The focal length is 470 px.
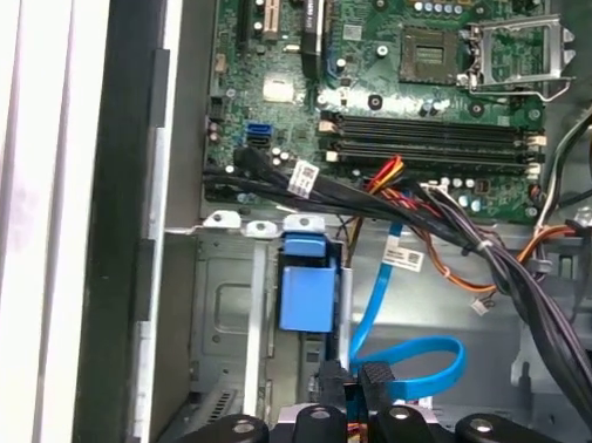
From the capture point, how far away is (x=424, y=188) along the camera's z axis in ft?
1.005

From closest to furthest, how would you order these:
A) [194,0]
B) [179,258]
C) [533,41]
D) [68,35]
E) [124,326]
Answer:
1. [124,326]
2. [194,0]
3. [179,258]
4. [533,41]
5. [68,35]

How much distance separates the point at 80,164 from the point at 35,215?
0.166 feet

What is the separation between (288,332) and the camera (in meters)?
0.199

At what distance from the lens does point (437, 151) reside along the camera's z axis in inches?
12.64

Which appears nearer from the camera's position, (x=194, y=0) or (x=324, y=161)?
(x=194, y=0)

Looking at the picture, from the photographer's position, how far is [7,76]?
0.363 meters

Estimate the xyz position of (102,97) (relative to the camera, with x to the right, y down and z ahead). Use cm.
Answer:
(-7.4, -4.8, 18.1)

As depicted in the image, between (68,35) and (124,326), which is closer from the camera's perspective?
(124,326)

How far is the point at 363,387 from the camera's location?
5.61 inches

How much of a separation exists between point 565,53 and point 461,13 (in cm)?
7.9

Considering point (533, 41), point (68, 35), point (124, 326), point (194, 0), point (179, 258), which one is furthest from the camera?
point (68, 35)

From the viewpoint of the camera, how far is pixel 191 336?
13.74 inches

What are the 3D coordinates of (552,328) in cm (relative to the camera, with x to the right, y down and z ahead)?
(13.2, 5.5, 23.3)

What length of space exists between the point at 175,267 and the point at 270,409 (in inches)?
4.80

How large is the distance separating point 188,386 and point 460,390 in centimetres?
19.9

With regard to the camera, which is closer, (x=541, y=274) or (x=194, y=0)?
(x=194, y=0)

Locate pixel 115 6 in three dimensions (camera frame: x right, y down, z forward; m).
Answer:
(-0.070, -0.084, 0.181)

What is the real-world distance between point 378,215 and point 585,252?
0.396 ft

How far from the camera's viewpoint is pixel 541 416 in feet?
1.056

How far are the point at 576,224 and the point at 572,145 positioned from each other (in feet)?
0.200

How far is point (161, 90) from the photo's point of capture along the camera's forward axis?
185mm

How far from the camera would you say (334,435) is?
106mm
